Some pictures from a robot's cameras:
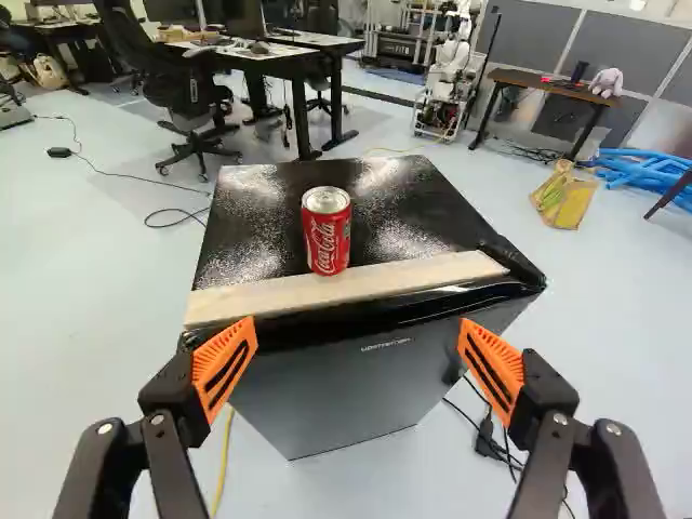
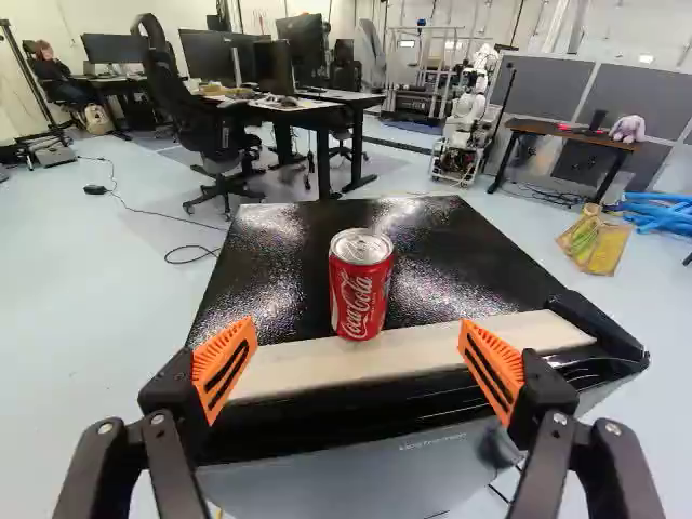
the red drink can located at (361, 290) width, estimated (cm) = 5
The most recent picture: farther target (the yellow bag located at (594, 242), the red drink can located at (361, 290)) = yellow bag
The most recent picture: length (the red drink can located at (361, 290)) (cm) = 11
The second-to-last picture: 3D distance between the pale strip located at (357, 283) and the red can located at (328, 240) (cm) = 8
